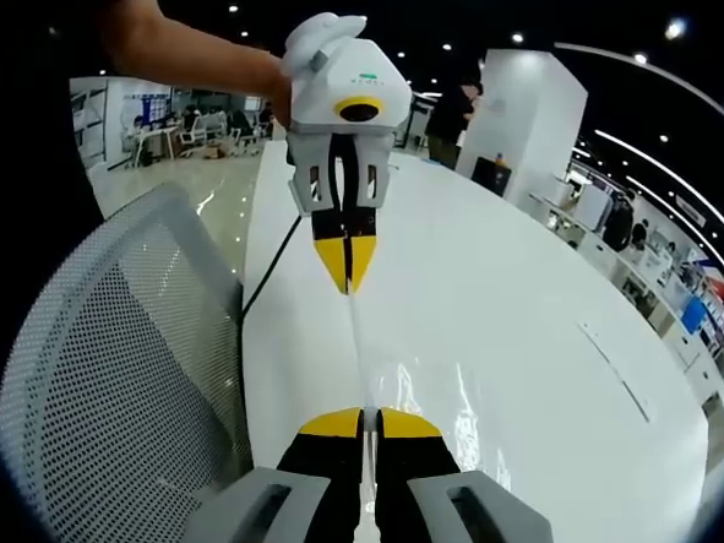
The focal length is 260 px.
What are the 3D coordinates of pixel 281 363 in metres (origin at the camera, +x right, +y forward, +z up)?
(-0.078, 0.230, -0.088)

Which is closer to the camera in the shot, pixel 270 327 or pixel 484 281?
pixel 270 327

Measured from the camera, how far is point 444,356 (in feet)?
0.900

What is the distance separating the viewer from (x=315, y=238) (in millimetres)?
187

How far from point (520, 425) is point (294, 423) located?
23.0 centimetres

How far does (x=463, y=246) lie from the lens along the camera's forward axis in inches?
21.18

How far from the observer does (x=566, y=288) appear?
1.641ft

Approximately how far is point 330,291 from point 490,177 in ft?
8.293

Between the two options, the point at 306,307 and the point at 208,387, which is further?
the point at 306,307

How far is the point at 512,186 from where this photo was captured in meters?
2.135

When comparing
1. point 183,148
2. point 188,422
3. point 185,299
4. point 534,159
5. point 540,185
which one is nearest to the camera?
point 188,422

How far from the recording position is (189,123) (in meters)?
3.509

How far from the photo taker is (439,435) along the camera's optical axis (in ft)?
0.243

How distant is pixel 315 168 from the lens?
164mm

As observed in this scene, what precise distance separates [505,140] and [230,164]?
12.381 feet

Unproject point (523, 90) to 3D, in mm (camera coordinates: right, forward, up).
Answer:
(1572, 1713, 1828)

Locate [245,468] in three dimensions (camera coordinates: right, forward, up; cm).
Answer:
(-9.7, 15.0, -15.9)

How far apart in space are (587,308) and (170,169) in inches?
192.18

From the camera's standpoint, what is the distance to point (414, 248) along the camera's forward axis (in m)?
0.482

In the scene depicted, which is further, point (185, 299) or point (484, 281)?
point (484, 281)

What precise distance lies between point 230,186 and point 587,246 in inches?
146.27

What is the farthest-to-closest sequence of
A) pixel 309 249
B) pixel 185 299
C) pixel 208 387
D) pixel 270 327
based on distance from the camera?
pixel 309 249, pixel 270 327, pixel 185 299, pixel 208 387

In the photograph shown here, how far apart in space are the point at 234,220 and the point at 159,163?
3.285 metres
